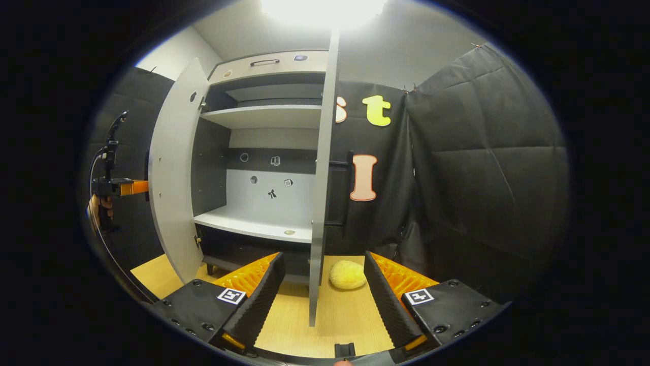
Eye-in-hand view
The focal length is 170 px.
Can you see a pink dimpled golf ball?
No.
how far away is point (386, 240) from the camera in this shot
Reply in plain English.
That's 1007 mm.
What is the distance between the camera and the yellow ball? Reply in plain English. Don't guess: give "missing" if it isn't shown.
Roughly 587 mm.
